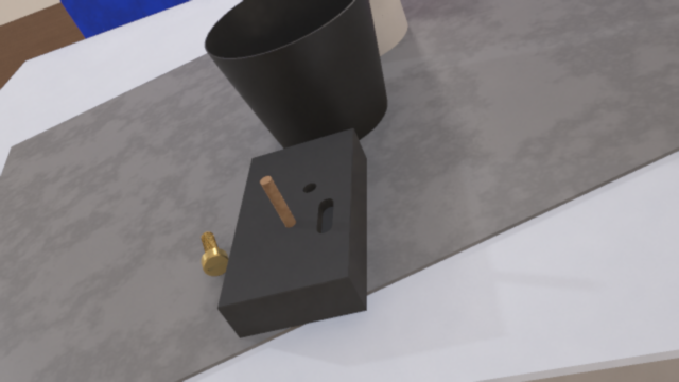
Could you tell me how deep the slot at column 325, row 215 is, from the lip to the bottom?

6 mm.

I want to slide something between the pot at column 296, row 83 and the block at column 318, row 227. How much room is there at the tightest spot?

12 mm.

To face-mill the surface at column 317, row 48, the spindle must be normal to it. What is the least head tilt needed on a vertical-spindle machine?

82°.

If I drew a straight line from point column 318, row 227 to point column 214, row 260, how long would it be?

67 mm.

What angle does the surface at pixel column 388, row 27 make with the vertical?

0°.

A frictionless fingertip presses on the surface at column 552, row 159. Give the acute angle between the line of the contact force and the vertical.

0°.

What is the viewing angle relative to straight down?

54°.

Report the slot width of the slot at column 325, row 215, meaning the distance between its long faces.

8 mm.

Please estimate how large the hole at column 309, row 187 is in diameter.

8 mm.

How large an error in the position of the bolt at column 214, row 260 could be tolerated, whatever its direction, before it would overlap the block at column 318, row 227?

12 mm.

